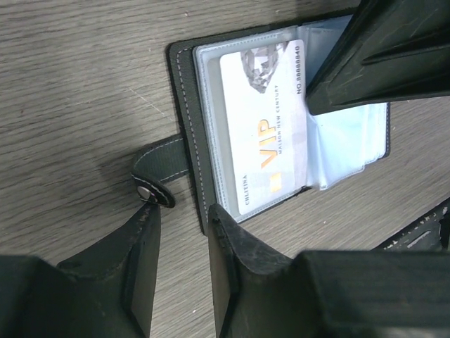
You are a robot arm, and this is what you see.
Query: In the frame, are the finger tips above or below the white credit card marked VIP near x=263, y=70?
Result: Below.
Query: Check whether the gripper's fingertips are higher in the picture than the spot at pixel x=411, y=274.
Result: Yes.
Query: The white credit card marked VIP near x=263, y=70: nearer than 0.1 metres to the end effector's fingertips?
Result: Yes.
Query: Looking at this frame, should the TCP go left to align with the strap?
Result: Yes.
